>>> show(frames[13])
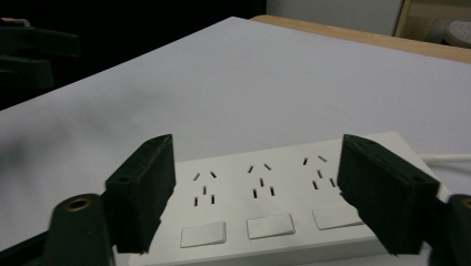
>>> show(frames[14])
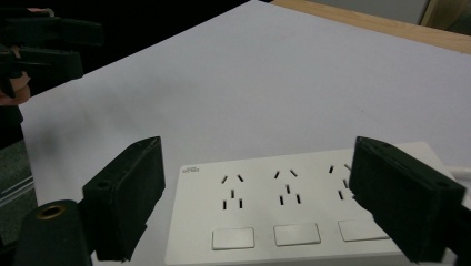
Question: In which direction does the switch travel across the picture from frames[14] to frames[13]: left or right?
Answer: Left

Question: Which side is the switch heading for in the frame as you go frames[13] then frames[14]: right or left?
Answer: Right

